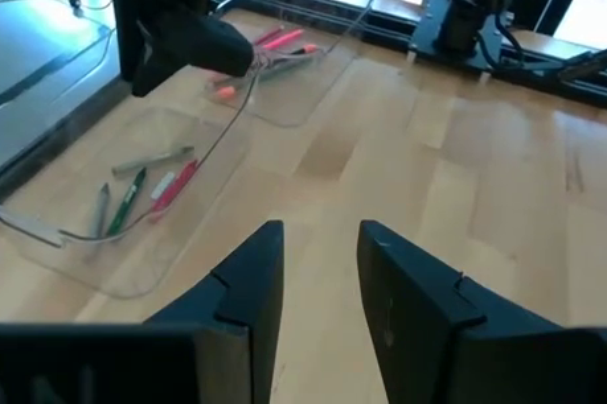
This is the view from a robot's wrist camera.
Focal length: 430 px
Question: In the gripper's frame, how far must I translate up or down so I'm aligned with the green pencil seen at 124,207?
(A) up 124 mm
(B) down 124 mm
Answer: B

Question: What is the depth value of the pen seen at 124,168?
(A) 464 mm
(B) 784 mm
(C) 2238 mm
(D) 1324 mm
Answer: A

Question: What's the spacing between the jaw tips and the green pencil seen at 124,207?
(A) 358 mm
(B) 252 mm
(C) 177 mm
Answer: A

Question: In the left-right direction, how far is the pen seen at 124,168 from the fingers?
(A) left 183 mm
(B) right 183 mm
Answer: A

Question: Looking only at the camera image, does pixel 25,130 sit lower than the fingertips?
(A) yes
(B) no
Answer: B

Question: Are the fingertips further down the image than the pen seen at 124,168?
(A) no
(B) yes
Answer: B

